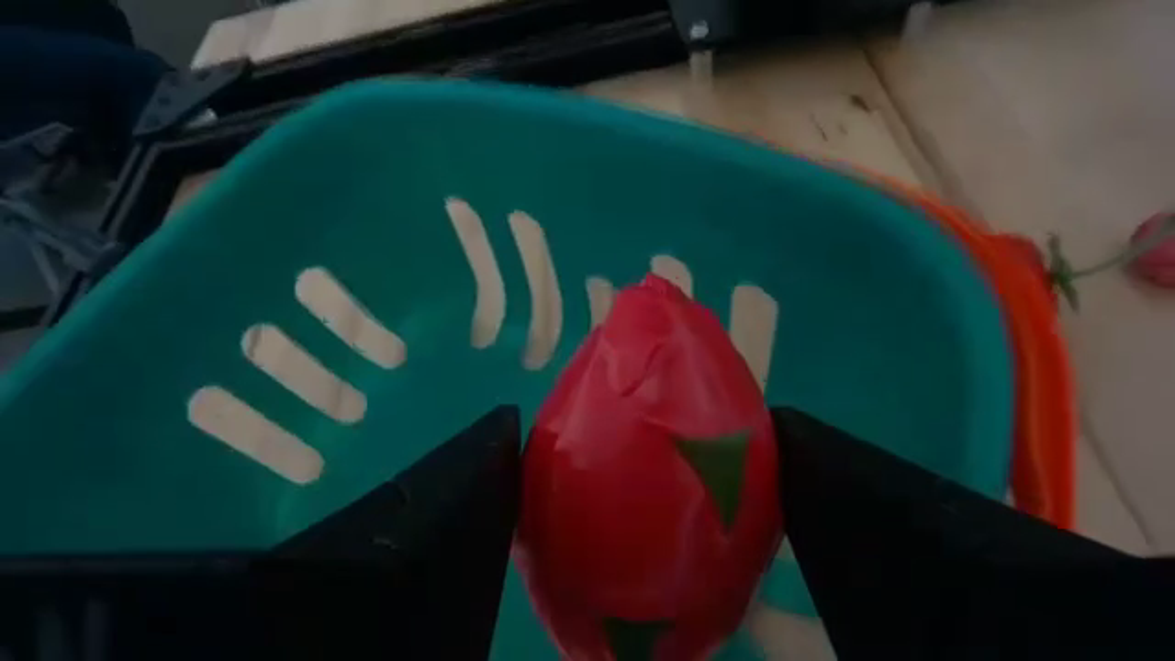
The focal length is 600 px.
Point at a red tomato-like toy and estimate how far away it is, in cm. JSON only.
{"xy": [650, 524], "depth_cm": 8.7}
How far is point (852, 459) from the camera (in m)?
0.082
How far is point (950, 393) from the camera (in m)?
0.112
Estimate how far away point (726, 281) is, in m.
0.161
